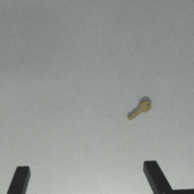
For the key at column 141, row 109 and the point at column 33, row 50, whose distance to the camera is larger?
the key at column 141, row 109
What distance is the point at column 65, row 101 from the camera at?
30.8cm
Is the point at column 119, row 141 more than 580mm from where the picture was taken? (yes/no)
no
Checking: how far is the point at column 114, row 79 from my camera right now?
30.1cm
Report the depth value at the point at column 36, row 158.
34.4cm
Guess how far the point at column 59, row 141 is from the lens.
33.5cm
